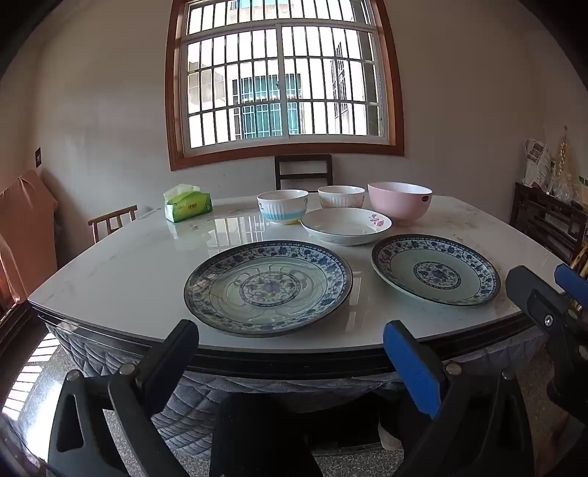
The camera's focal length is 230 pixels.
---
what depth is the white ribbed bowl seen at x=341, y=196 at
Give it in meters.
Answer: 0.474
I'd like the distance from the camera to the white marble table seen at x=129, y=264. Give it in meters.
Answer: 0.363
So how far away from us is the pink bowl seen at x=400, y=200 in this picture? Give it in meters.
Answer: 0.393
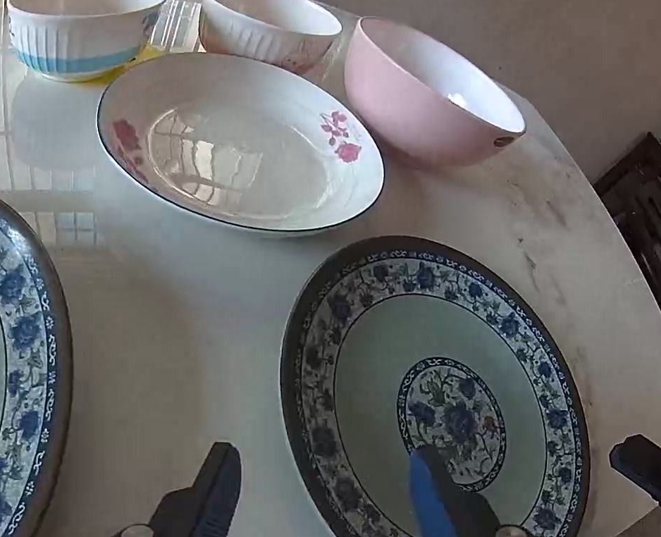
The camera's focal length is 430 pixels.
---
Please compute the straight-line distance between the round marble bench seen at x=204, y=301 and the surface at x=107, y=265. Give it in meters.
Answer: 0.049
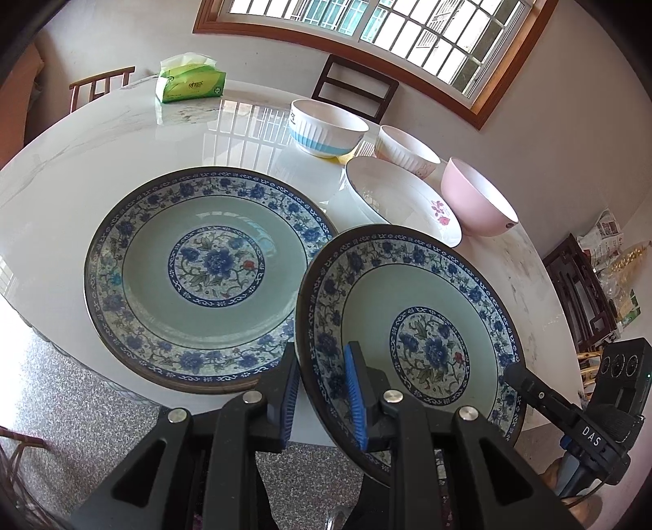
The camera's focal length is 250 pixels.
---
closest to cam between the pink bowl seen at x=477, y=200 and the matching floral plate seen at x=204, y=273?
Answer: matching floral plate
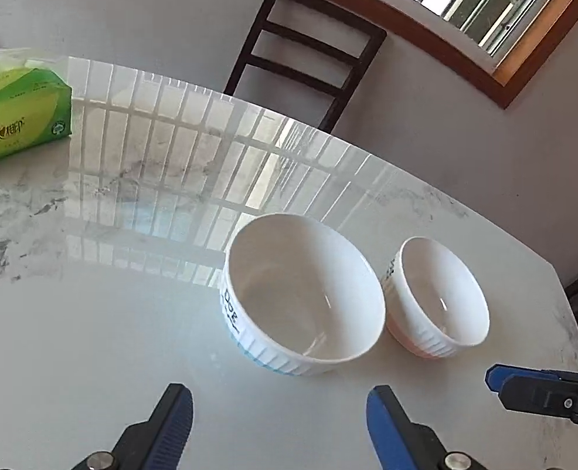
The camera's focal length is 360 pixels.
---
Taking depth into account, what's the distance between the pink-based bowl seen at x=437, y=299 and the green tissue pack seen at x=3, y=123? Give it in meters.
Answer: 0.450
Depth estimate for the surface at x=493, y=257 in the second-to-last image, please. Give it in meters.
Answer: 0.364
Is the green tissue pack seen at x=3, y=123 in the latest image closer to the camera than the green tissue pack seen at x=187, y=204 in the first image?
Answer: Yes
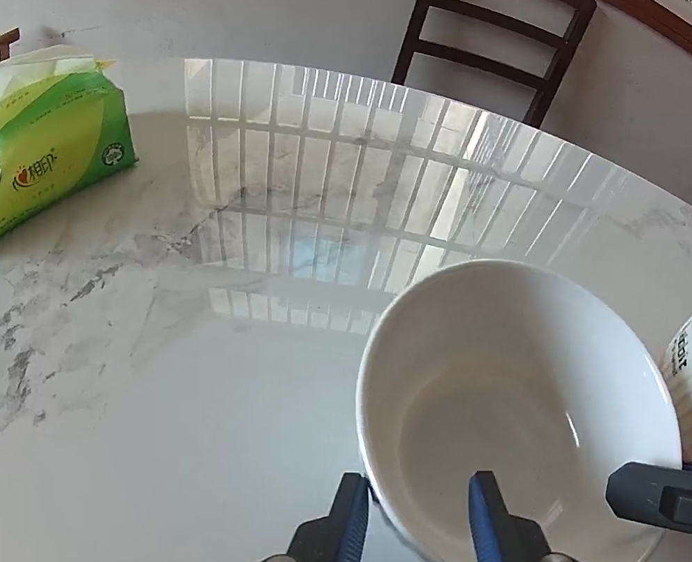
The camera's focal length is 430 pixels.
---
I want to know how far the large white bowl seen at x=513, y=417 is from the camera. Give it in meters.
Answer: 0.159
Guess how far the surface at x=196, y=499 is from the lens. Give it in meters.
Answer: 0.137
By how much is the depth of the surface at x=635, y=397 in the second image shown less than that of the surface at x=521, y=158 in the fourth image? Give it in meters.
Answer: 0.877
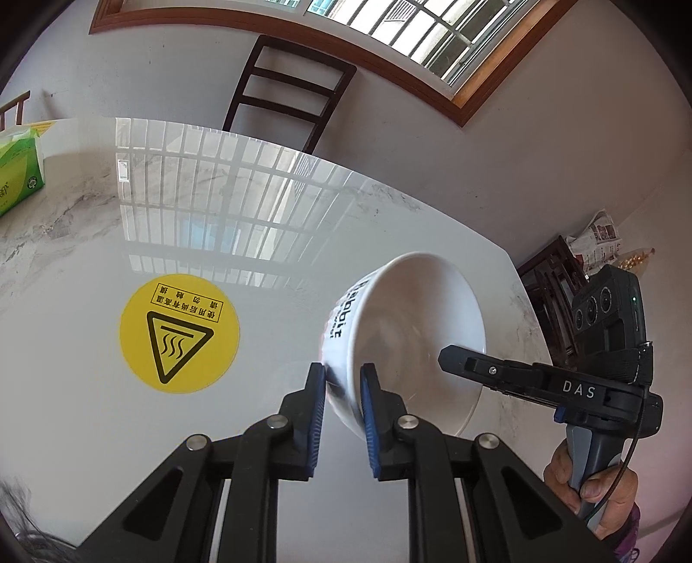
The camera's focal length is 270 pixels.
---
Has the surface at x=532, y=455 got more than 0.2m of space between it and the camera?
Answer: Yes
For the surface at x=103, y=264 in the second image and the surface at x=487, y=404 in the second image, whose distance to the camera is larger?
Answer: surface at x=487, y=404 in the second image
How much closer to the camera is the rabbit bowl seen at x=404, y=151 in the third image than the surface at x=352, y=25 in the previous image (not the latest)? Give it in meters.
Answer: 0.490
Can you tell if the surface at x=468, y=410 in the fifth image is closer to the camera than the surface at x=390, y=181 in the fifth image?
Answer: Yes
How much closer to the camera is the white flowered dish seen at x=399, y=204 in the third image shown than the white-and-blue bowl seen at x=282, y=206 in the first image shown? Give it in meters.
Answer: 0.124
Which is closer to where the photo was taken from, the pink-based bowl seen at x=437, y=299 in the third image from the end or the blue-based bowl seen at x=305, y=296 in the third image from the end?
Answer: blue-based bowl
